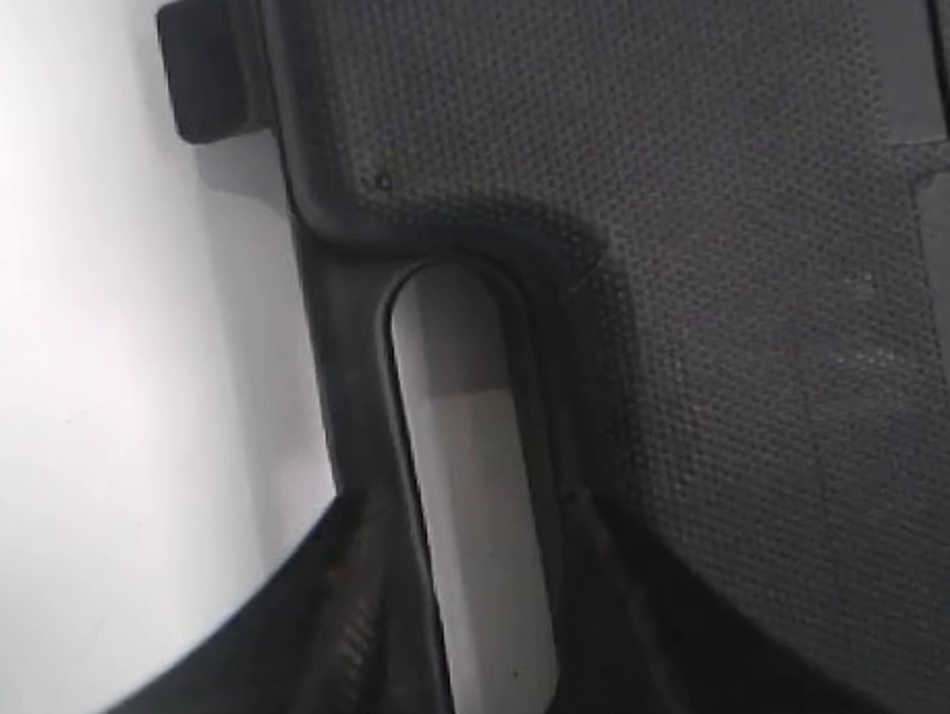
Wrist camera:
Is the case at (702,194) leftwards compared to the claw?
No

Looking at the image, how far left or right of the fingertips is the small latch at (206,69)?
Left by 2.1 inches

In the direction the gripper is pointing, how far off is the small latch at (206,69)?
Around 4.0 inches

wrist cam says up or down from the gripper's centerline for the case at (702,194)?
Up

